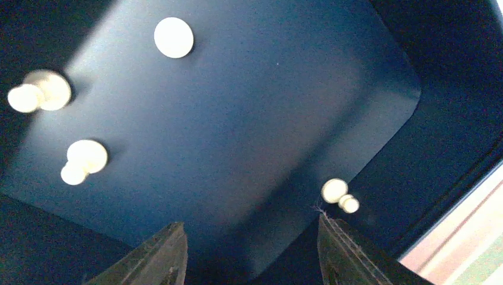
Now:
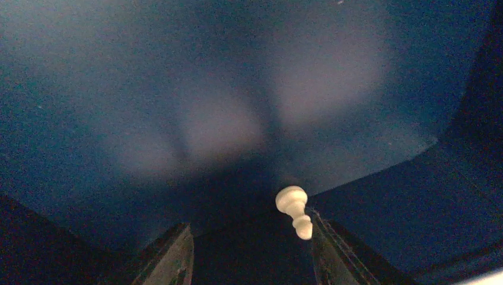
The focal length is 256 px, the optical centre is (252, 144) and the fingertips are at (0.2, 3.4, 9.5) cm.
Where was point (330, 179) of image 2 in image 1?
[360, 159]
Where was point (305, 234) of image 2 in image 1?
[350, 208]
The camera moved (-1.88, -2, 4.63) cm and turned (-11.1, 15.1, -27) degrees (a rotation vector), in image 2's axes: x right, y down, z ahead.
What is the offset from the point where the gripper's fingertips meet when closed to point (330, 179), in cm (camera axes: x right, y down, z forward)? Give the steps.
Match in image 1: (360, 159)
Lens distortion: small
Corrected for the turn = (360, 159) rotated by (11.1, -15.1, 27) degrees = (283, 140)
Disparity in x = 283 - 330 = -47 px
Pixels from centre = 283 - 252 = 31 px
Depth = (focal length * move right - pixels from centre * move ahead) / disparity = (256 * (-1.88) - 31 * 4.63) / (-47) = (-481.28 - 143.53) / (-47) = -624.81 / (-47) = 13.3 cm
Right of the camera = (x - centre x) * depth / focal length = (330 - 252) * 13.3 / 256 = 4.1 cm
Down from the camera = (y - centre y) * depth / focal length = (179 - 144) * 13.3 / 256 = 1.8 cm
Offset = (right, down, depth) - fingertips = (4.1, 1.8, 13.3) - (0.2, 3.4, 9.5) = (3.9, -1.6, 3.8) cm
Is that point where the fingertips would close? no
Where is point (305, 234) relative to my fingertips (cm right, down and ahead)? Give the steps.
Match in image 1: (350, 208)
Lens distortion: small
Corrected for the turn = (350, 208) rotated by (11.1, -15.1, 27) degrees = (253, 176)
Disparity in y = 176 - 234 = -58 px
Pixels from centre = 176 - 144 = 32 px
Depth = (focal length * move down - pixels from centre * move ahead) / disparity = (256 * (-2) - 32 * 4.63) / (-58) = (-512 - 148.16) / (-58) = -660.16 / (-58) = 11.4 cm
Right of the camera = (x - centre x) * depth / focal length = (305 - 252) * 11.4 / 256 = 2.4 cm
Down from the camera = (y - centre y) * depth / focal length = (234 - 144) * 11.4 / 256 = 4.0 cm
Offset = (right, down, depth) - fingertips = (2.4, 4.0, 11.4) - (0.2, 3.4, 9.5) = (2.2, 0.6, 1.9) cm
Is that point where the fingertips would close? maybe
